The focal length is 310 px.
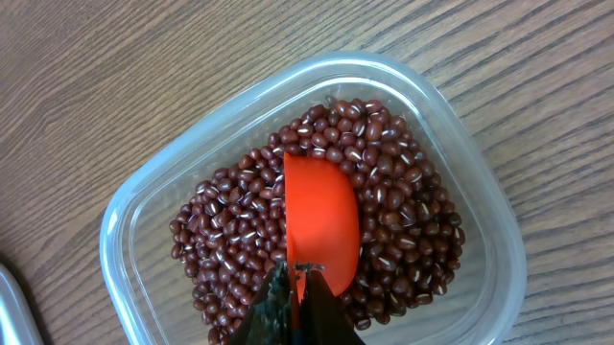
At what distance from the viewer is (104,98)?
0.754ft

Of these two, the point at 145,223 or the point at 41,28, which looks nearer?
the point at 145,223

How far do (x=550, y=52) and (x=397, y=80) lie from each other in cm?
10.3

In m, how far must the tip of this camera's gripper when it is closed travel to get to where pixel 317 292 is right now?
0.020

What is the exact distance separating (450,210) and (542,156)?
61 millimetres

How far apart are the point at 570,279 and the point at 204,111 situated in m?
0.221

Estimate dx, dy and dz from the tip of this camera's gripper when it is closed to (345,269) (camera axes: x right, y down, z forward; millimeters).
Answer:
(16, 3, 23)

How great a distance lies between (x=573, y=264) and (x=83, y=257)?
0.319 metres

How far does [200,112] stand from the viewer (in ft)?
0.672

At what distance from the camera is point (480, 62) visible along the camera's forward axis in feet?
0.508

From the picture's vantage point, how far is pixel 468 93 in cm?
15.7

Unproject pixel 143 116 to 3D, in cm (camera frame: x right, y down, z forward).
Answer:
(-11.4, -3.9, 21.9)

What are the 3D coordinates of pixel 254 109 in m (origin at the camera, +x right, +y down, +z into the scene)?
(-0.018, -0.023, 0.115)

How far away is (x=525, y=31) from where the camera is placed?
14.8cm

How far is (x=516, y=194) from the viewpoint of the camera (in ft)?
0.502

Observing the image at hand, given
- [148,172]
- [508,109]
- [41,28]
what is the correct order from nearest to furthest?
[148,172] → [508,109] → [41,28]

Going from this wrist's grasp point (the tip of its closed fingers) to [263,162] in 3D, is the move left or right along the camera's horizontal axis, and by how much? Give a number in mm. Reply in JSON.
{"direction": "left", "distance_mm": 19}

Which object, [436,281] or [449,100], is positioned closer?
[436,281]

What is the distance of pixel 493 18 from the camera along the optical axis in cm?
15.2

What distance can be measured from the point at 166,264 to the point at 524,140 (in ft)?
0.760

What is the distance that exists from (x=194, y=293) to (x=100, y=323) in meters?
0.145

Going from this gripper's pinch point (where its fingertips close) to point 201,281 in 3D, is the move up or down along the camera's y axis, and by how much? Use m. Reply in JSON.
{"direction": "down", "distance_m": 0.022}

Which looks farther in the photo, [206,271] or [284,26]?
[284,26]

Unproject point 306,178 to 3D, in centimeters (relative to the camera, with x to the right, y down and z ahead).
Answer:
(0.1, 0.3, 12.3)

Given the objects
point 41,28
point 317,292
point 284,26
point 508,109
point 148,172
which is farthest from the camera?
point 41,28

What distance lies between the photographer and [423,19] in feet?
0.530

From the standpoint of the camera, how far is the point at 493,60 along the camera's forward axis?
6.02 inches
